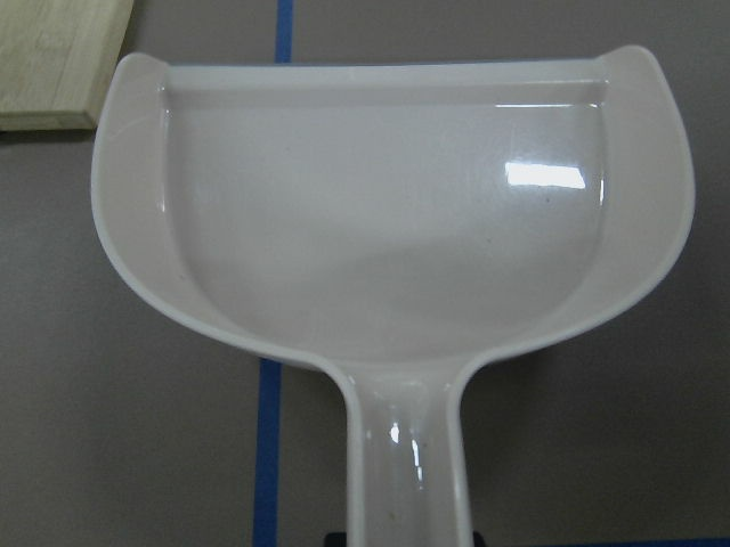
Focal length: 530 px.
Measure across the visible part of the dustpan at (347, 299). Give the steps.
Real size ≈ 15.0 cm
Edges: (149, 302), (643, 295)
Size in the image = sqrt((643 - 149)^2 + (302 - 295)^2) = 494 px
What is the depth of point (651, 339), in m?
0.247
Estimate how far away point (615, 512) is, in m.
0.220
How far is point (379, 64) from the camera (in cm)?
31.5
